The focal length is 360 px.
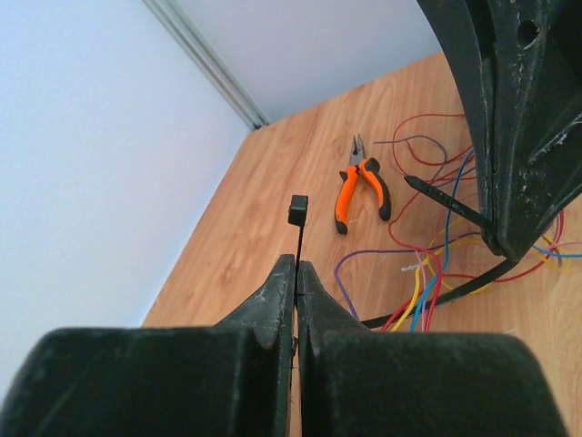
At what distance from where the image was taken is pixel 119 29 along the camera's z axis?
0.60 meters

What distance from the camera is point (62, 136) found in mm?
507

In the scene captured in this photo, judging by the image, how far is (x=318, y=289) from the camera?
107 millimetres

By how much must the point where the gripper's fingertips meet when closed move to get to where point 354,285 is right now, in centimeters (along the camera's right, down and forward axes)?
(5.6, 4.2, 18.9)

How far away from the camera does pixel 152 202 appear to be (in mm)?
597

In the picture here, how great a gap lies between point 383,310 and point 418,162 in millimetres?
180

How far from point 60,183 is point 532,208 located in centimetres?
55.9

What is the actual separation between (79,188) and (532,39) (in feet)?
1.83

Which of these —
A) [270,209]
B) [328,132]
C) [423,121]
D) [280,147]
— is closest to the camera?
[423,121]

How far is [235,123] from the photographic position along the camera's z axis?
2.571 feet

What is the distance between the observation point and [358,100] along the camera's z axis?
572mm

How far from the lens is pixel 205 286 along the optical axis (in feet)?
1.61

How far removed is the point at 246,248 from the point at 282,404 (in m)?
0.43

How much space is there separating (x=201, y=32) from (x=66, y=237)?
468 mm

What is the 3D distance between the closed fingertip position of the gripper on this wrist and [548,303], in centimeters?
19.0

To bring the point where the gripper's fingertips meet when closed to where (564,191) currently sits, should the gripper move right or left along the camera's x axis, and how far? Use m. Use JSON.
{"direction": "right", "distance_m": 0.105}

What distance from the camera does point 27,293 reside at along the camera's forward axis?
1.460 ft

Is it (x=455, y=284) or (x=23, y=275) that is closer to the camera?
(x=455, y=284)

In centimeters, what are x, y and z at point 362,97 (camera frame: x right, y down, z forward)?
(10.6, -19.9, 57.0)

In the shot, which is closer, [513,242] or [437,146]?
[513,242]

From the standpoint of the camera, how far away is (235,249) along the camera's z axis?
0.51 meters

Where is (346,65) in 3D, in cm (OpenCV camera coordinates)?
(9.4, -29.2, 65.8)

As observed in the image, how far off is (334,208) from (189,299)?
244mm

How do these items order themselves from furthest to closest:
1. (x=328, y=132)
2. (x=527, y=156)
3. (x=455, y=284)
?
(x=328, y=132), (x=455, y=284), (x=527, y=156)

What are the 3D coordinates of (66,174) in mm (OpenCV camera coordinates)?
(-329, -68, 504)

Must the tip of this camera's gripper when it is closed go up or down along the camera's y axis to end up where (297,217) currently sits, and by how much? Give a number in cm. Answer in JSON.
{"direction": "up", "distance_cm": 2.0}

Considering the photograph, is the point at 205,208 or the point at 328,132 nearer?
the point at 328,132
